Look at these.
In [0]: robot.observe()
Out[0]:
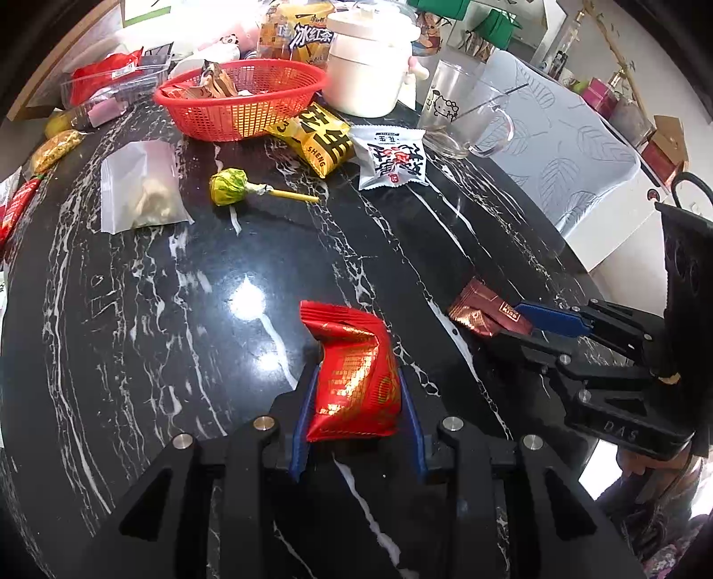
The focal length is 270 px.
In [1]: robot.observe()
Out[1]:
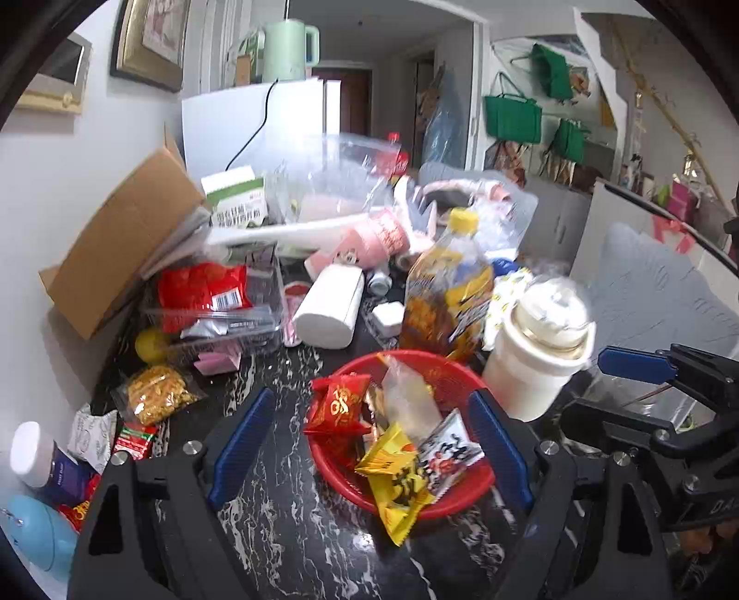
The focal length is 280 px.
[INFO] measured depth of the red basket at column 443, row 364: 29.2 centimeters
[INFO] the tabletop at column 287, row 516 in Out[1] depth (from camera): 20.1 centimeters
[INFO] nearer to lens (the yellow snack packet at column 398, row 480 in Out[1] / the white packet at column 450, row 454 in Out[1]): the yellow snack packet
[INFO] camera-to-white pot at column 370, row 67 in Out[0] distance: 21.4 centimeters
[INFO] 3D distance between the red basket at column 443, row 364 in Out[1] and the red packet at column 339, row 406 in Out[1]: 13.1 centimeters
